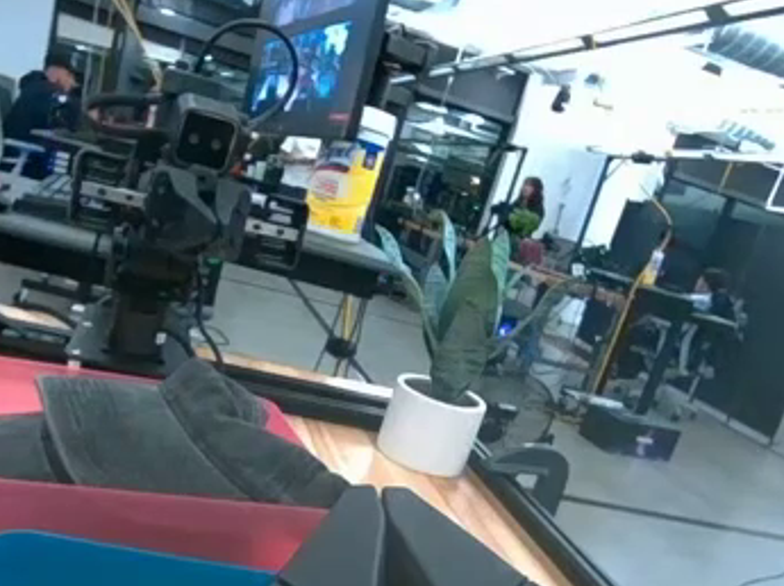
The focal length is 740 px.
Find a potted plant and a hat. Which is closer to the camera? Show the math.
Potted plant: at (435, 412), depth ≈ 71.5 cm
Hat: at (171, 437), depth ≈ 40.8 cm
Depths: 40.8 < 71.5
Closer: hat
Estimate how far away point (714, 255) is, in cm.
428.1
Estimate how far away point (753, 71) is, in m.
4.199
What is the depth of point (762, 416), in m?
4.081
